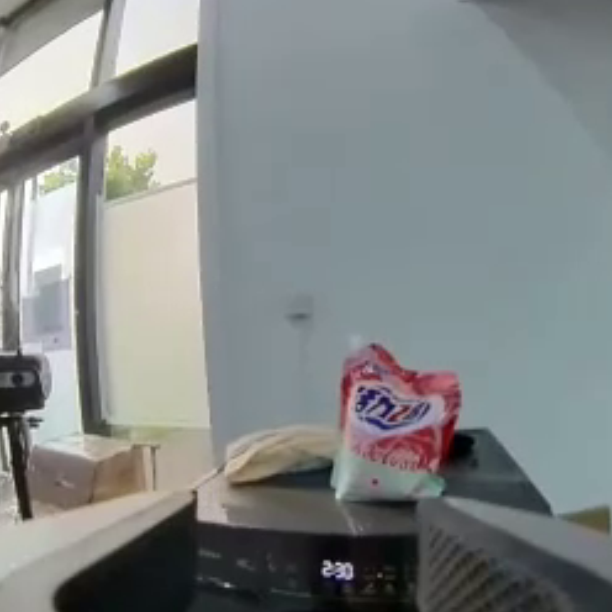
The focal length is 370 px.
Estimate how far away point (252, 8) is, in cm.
141.8
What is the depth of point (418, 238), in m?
1.233
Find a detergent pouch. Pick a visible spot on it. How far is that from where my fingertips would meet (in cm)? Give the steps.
Where the fingertips would meet: at (297, 493), depth ~ 10.7 cm
Detergent pouch: at (398, 415), depth ~ 60.2 cm
Forward = object depth - fingertip depth = 60.2 - 10.7 = 49.5 cm
Right of the fingertips ~ 13.7 cm
Down from the fingertips ~ 10.9 cm
Distance = sqrt(forward**2 + right**2 + down**2) = sqrt(49.5**2 + 13.7**2 + 10.9**2) = 52.5 cm
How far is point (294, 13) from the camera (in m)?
1.368
